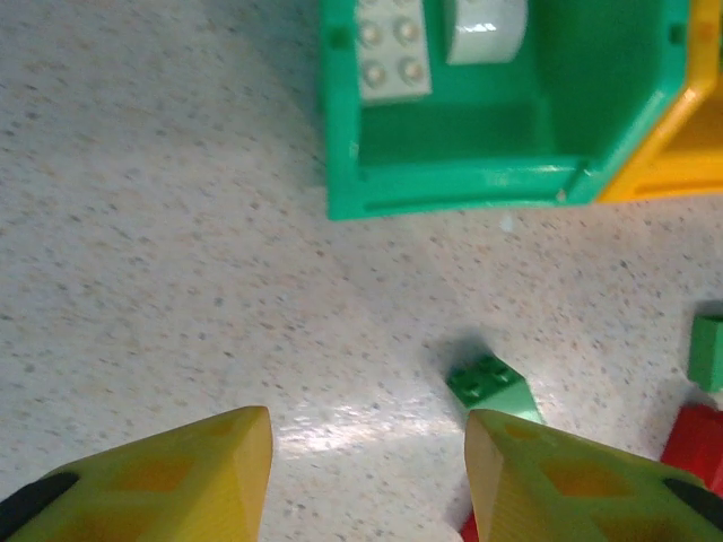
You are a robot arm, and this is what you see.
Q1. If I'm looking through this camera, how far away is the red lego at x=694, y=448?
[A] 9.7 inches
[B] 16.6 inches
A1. A

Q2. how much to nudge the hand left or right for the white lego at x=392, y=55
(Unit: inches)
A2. 0.4 inches to the right.

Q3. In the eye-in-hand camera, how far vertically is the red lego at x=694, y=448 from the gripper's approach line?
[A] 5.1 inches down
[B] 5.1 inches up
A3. A

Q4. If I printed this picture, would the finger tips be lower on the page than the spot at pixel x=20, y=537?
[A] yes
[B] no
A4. B

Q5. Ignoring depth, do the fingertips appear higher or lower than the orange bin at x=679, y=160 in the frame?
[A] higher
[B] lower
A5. B

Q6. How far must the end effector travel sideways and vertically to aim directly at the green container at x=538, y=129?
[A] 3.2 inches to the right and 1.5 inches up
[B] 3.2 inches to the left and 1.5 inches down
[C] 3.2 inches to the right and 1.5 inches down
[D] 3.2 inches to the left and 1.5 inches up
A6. A

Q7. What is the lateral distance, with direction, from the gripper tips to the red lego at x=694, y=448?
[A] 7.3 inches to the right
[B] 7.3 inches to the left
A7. A

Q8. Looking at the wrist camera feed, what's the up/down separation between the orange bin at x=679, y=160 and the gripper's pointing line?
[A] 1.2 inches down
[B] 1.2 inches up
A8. B

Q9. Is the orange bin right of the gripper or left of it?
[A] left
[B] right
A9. B

